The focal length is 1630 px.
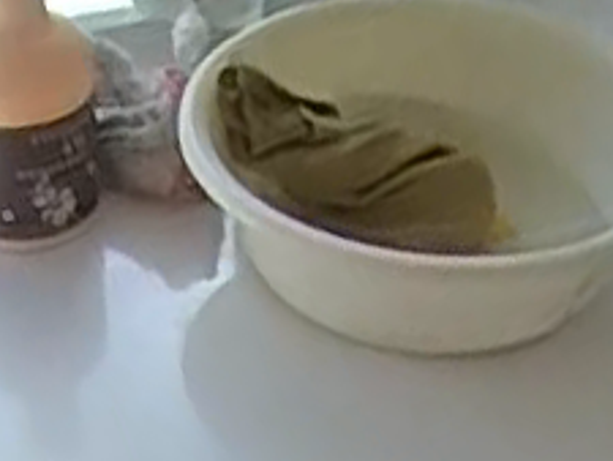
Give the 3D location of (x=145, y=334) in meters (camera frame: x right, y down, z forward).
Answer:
(-0.084, 0.054, 0.855)

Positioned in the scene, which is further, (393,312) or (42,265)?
(42,265)

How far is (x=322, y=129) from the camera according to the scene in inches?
30.94

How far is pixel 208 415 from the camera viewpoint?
2.810 feet

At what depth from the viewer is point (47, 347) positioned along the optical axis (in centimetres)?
85.7

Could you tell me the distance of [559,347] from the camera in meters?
0.761

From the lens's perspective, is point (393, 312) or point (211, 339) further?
point (211, 339)

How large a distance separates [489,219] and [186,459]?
0.212 metres

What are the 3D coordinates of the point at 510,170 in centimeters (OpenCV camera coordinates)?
(9.5, -2.8, 78.6)

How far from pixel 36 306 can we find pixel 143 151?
0.101 metres

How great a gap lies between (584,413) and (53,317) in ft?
0.896

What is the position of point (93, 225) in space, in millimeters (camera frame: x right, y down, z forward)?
(-107, -3, 823)

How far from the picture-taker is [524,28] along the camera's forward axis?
827 mm

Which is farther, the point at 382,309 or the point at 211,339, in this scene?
the point at 211,339

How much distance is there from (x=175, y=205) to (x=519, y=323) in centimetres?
19.3

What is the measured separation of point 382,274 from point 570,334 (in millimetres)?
110

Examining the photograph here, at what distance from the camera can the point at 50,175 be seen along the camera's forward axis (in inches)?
29.73

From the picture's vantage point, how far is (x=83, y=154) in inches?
30.63

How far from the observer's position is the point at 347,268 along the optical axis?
0.709 meters

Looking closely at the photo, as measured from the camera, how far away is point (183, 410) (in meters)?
0.860

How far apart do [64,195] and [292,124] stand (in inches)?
4.49
